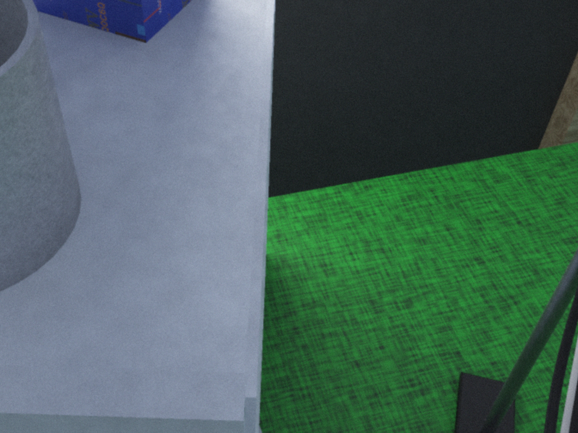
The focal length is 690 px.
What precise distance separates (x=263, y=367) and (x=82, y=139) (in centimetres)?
48.5

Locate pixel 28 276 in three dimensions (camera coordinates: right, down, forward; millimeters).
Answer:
(-91, 21, 242)

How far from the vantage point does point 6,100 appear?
0.650 ft

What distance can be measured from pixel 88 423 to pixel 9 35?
138 millimetres

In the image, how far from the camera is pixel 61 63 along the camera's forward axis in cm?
33.0

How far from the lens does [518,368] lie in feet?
1.916

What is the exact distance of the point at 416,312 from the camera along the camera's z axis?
793 millimetres

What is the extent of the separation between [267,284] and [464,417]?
0.863 ft

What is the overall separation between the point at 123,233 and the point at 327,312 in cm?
54.9

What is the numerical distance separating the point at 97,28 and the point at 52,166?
0.145m

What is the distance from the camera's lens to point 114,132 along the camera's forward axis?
0.297 m

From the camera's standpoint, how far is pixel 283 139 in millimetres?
1242

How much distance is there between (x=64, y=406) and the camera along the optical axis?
20.8 cm

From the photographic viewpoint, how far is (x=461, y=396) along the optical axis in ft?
2.313

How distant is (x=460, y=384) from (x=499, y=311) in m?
0.124

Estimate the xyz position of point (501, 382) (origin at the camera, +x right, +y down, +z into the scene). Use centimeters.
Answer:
(22.0, 17.3, 71.8)

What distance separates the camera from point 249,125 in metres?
0.304

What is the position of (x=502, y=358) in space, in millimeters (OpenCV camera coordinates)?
(233, 155, 756)
